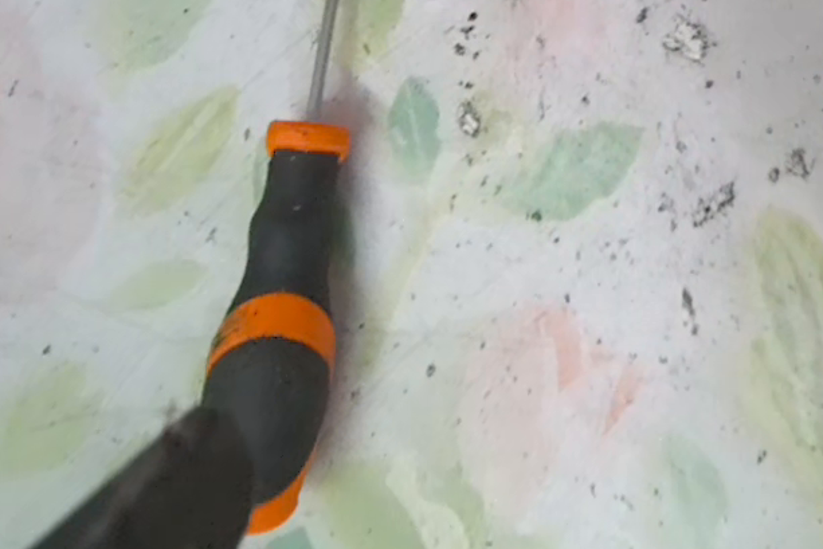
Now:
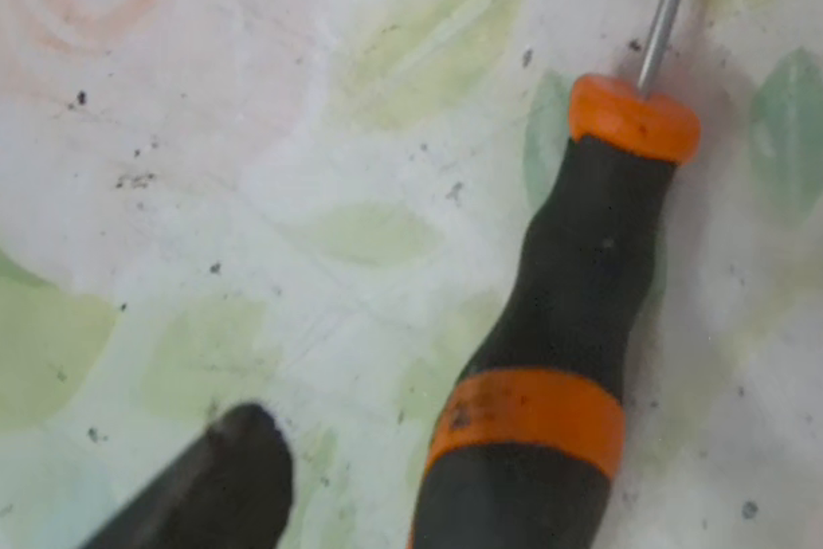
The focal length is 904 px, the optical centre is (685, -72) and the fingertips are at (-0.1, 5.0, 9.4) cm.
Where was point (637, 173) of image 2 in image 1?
[313, 164]
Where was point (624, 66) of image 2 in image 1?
[304, 113]
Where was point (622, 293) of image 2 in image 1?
[314, 240]
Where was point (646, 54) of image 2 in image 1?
[310, 96]
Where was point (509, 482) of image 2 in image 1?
[253, 359]
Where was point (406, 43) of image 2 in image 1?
[165, 150]
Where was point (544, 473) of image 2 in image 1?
[274, 349]
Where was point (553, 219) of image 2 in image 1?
[263, 209]
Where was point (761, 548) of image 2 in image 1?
[442, 391]
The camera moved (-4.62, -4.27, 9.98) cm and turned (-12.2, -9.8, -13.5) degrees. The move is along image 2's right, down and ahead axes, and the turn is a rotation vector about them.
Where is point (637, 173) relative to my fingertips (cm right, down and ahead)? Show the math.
In image 1: (313, 164)
Lens distortion: small
Corrected for the turn = (313, 164) rotated by (12.2, 9.8, 13.5) degrees = (470, -108)
Disparity in y = -108 - 173 = -281 px
Pixels from centre = -108 - (-72) = -36 px
Depth = (focal length × move down - pixels from centre × move ahead) / disparity = (904 × (-4.27) - (-36) × 9.98) / (-281) = (-3860.08 - (-359.28)) / (-281) = -3500.8 / (-281) = 12.5 cm
Right of the camera ≈ -0.7 cm
Down from the camera ≈ 3.2 cm
From the fingertips = (right, down, depth) - fingertips = (-0.7, 3.2, 12.5) - (-0.1, 5.0, 9.4) = (-0.6, -1.8, 3.1) cm
Between the fingers? no
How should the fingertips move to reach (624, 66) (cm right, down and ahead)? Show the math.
In image 1: (304, 113)
Lens distortion: small
Corrected for the turn = (304, 113) rotated by (12.2, 9.8, 13.5) degrees = (469, -155)
Disparity in y = -155 - 66 = -221 px
Pixels from centre = -155 - (-72) = -83 px
Depth = (focal length × move down - pixels from centre × move ahead) / disparity = (904 × (-4.27) - (-83) × 9.98) / (-221) = (-3860.08 - (-828.34)) / (-221) = -3031.74 / (-221) = 13.7 cm
Right of the camera = (x - centre x) × depth / focal length = (624 - 685) × 13.7 / 904 = -0.9 cm
Down from the camera = (y - centre y) × depth / focal length = (66 - (-72)) × 13.7 / 904 = 2.1 cm
From the fingertips = (right, down, depth) - fingertips = (-0.9, 2.1, 13.7) - (-0.1, 5.0, 9.4) = (-0.8, -2.9, 4.3) cm
Between the fingers? no
